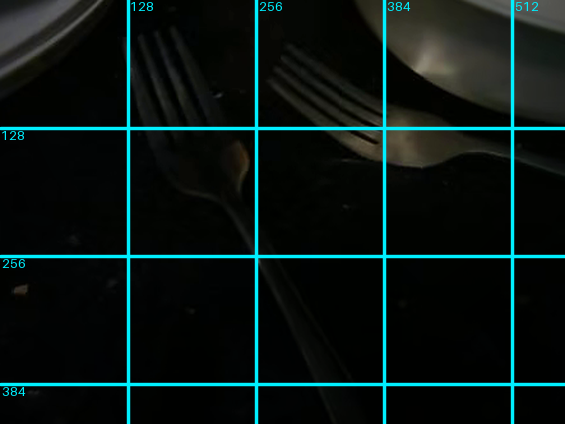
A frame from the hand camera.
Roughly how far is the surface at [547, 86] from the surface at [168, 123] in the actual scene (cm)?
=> 9.8 centimeters
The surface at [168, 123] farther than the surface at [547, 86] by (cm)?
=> 2.3 centimeters
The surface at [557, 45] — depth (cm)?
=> 11.1 centimeters
